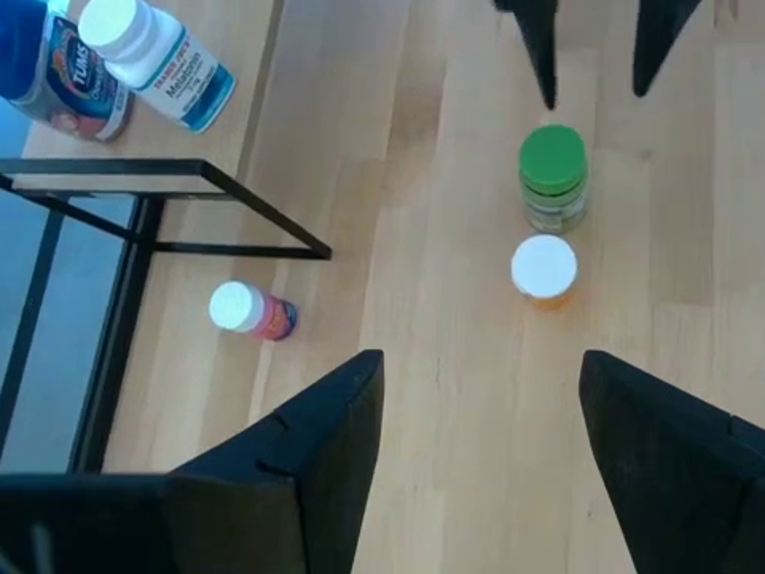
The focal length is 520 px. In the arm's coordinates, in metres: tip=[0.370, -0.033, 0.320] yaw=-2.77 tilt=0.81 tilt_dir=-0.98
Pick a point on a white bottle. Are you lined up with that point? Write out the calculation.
White bottle: pixel (155, 56)
Going straight down, the gripper lands at: (545, 490)
Gap right in the picture ≈ -0.191 m
Gap up in the picture ≈ 0.219 m
Picture right, in the arm's axes = (cos(yaw), sin(yaw)) = (cos(-2.77), sin(-2.77)) = (-0.932, -0.363)
Picture up, in the arm's axes = (-sin(yaw), cos(yaw)) = (0.363, -0.932)
Move = gap right × picture right + gap up × picture up = -0.191 × (-0.932, -0.363) + 0.219 × (0.363, -0.932) = (0.258, -0.135) m
New position = tip + move = (0.370, -0.033) + (0.258, -0.135) = (0.628, -0.168) m
Length of the move = √(0.258² + (-0.135)²) = 0.291 m
Lined up (within 0.02 m)? 0.291 ≥ 0.02, so no
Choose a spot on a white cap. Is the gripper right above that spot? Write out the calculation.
White cap: pixel (545, 268)
Going straight down, the gripper lands at: (545, 490)
Gap right in the picture ≈ 0.017 m
Gap up in the picture ≈ 0.139 m
Picture right, in the arm's axes = (cos(yaw), sin(yaw)) = (cos(-2.77), sin(-2.77)) = (-0.932, -0.363)
Picture up, in the arm's axes = (-sin(yaw), cos(yaw)) = (0.363, -0.932)
Move = gap right × picture right + gap up × picture up = 0.017 × (-0.932, -0.363) + 0.139 × (0.363, -0.932) = (0.035, -0.136) m
New position = tip + move = (0.370, -0.033) + (0.035, -0.136) = (0.405, -0.169) m
Length of the move = √(0.035² + (-0.136)²) = 0.140 m
Lined up (within 0.02 m)? 0.140 ≥ 0.02, so no
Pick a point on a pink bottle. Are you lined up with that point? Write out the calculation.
Pink bottle: pixel (255, 313)
Going straight down, the gripper lands at: (545, 490)
Gap right in the picture ≈ -0.207 m
Gap up in the picture ≈ 0.126 m
Picture right, in the arm's axes = (cos(yaw), sin(yaw)) = (cos(-2.77), sin(-2.77)) = (-0.932, -0.363)
Picture up, in the arm's axes = (-sin(yaw), cos(yaw)) = (0.363, -0.932)
Move = gap right × picture right + gap up × picture up = -0.207 × (-0.932, -0.363) + 0.126 × (0.363, -0.932) = (0.239, -0.042) m
New position = tip + move = (0.370, -0.033) + (0.239, -0.042) = (0.609, -0.075) m
Length of the move = √(0.239² + (-0.042)²) = 0.243 m
Lined up (within 0.02 m)? 0.243 ≥ 0.02, so no
